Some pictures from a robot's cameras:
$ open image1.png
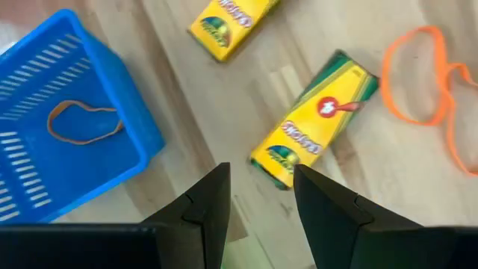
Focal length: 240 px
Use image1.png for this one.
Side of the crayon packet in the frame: right.
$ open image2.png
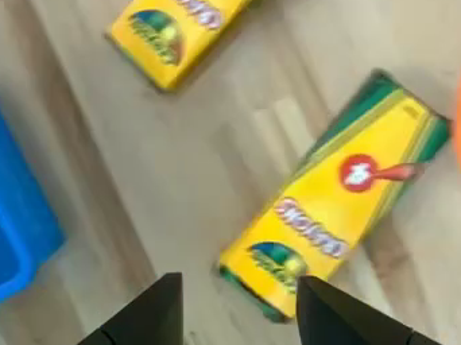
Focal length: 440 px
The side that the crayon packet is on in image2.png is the right.
